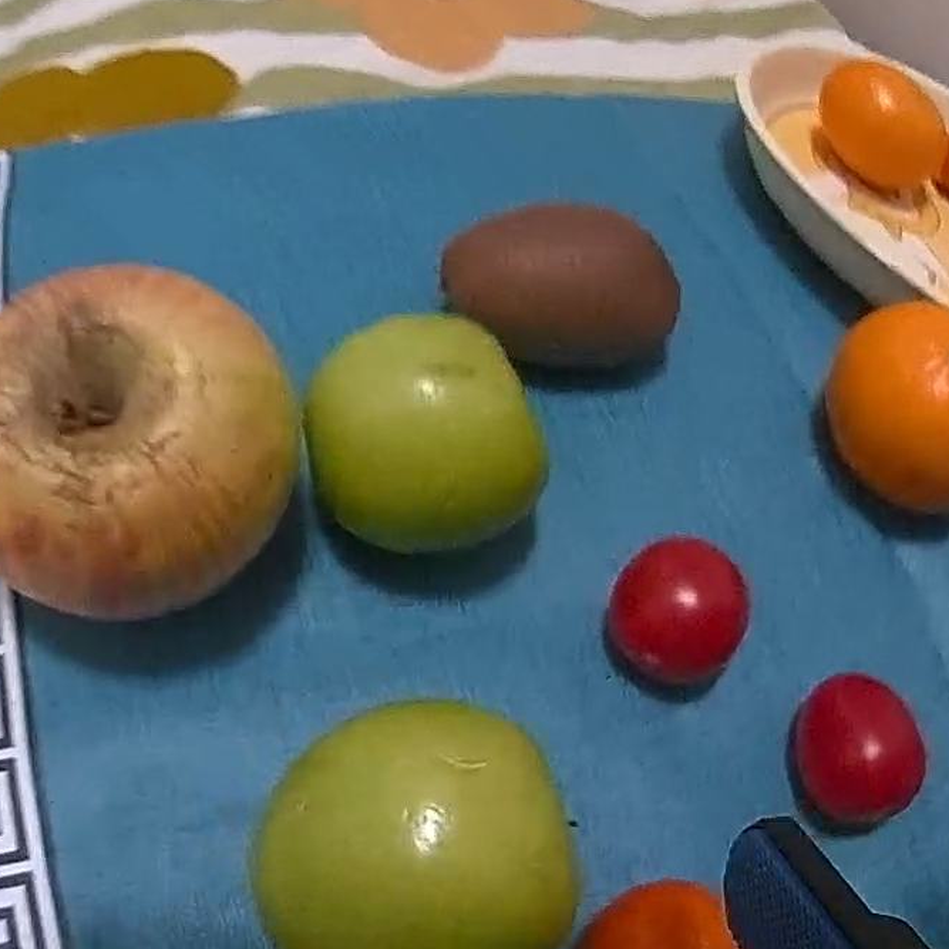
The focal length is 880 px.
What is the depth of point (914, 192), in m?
0.30
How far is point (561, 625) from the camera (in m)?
0.20
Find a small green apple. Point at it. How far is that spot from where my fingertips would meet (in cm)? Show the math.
Where the fingertips would meet: pixel (360, 796), depth ~ 13.1 cm
Small green apple: pixel (410, 862), depth ~ 12.5 cm
Ahead = object depth - fingertip depth = 12.5 - 13.1 = -0.6 cm
Right of the fingertips ~ 0.7 cm
Down from the fingertips ~ 0.9 cm
Distance = sqrt(ahead**2 + right**2 + down**2) = sqrt((-0.6)**2 + 0.7**2 + 0.9**2) = 1.3 cm
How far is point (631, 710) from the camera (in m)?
0.19
